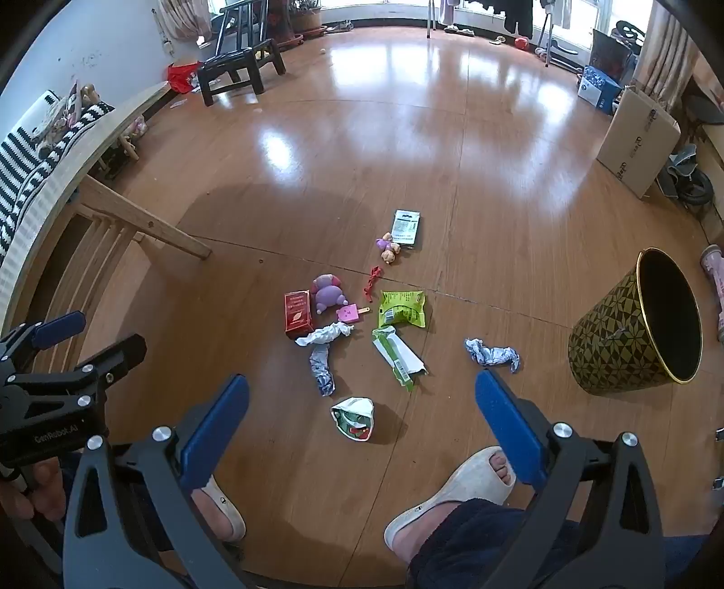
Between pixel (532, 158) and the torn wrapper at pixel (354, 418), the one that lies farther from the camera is pixel (532, 158).
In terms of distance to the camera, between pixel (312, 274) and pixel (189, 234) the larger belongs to pixel (189, 234).
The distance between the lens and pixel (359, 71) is 43.5 inches.
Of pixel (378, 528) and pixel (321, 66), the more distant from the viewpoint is pixel (321, 66).
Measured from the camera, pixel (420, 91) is 37.2 inches away.
